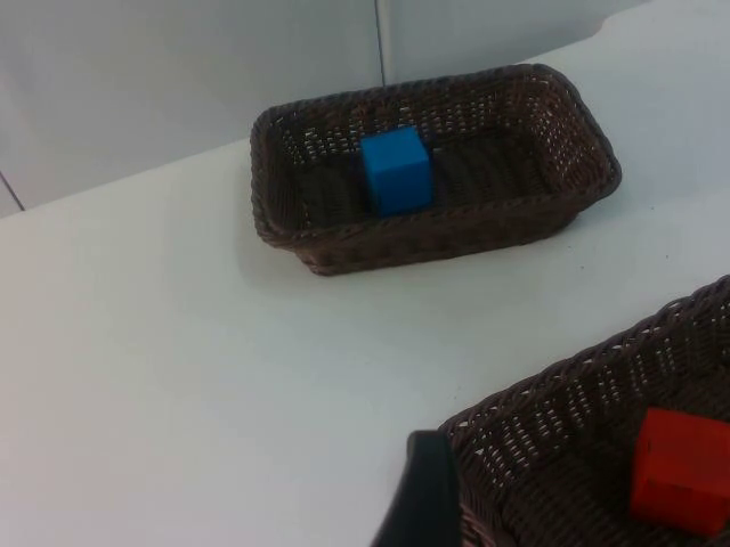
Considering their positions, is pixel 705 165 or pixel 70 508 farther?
pixel 705 165

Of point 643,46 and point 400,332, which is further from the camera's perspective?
point 643,46

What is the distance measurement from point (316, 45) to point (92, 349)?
36.8cm

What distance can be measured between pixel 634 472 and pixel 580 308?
15.3cm

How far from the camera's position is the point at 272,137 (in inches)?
25.27

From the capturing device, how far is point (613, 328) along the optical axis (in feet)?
1.75

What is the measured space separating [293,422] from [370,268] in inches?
6.04

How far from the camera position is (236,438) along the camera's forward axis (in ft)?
1.66

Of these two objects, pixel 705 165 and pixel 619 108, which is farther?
pixel 619 108

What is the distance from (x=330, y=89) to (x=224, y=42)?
12.8 cm

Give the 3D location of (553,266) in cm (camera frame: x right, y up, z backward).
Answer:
(15.3, 1.7, -58.3)

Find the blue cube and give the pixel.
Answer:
[398,171]

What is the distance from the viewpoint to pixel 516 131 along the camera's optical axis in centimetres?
67.5

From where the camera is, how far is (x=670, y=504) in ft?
1.32

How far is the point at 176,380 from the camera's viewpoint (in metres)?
0.55

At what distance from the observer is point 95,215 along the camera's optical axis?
688 mm

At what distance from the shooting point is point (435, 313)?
0.56 meters

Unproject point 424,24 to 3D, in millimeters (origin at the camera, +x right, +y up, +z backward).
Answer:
(59, 278, -746)
